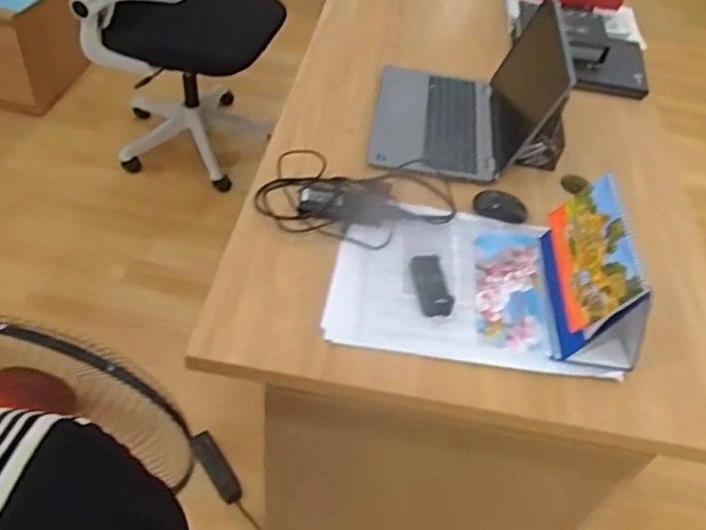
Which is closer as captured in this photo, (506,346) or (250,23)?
(506,346)

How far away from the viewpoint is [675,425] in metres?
0.866

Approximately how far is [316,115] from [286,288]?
41.9 centimetres

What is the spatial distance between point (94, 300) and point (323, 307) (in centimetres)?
115.2

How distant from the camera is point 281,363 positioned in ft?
2.787

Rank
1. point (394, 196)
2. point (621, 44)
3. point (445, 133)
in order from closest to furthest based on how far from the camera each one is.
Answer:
point (394, 196) → point (445, 133) → point (621, 44)

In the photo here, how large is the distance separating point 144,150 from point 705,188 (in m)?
1.983

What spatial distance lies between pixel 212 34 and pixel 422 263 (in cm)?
111.1

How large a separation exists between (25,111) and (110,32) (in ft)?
2.395

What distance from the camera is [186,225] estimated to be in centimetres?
204.2

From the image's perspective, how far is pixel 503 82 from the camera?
130.9 centimetres

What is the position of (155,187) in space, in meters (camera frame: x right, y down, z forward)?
(-0.653, -0.258, 2.100)

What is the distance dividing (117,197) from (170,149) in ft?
0.809

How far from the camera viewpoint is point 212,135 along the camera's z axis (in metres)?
2.182

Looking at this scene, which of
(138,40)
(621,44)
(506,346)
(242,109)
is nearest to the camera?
(506,346)

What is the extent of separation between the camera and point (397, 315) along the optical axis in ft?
3.009

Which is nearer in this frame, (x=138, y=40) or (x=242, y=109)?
(x=138, y=40)

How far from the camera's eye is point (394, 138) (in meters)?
1.173

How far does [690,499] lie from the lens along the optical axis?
1.492m

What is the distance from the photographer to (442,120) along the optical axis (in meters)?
1.224

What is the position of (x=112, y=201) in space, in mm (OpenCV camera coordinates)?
(-782, -207, 2063)

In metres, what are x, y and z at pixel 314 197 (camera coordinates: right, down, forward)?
(-0.064, -0.111, 1.043)
